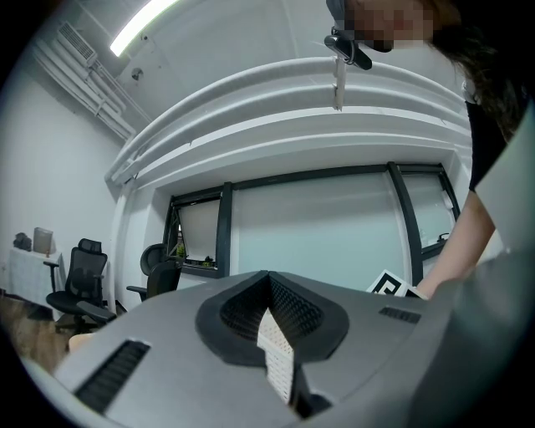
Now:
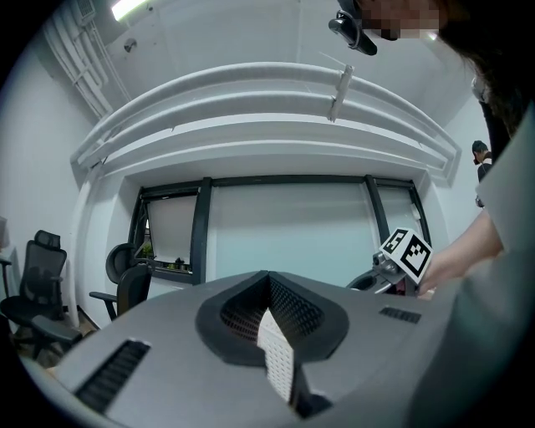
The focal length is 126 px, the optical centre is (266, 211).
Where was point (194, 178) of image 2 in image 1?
[216, 184]
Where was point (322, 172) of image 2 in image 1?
[338, 164]
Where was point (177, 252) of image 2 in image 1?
[206, 250]
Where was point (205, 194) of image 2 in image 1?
[226, 197]
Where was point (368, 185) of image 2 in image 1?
[391, 173]
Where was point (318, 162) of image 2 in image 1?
[331, 155]
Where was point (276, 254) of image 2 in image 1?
[295, 251]
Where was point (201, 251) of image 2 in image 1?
[225, 249]
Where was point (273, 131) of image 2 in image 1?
[282, 130]
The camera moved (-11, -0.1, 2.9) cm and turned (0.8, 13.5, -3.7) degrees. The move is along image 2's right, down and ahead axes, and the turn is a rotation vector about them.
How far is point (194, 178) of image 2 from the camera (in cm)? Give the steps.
Same point in image 1: (216, 184)
Lens distortion: too large to triangulate
Depth ≈ 113.2 cm
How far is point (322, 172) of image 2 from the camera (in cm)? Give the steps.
Same point in image 1: (338, 164)
Lens distortion: too large to triangulate
Depth ≈ 115.8 cm
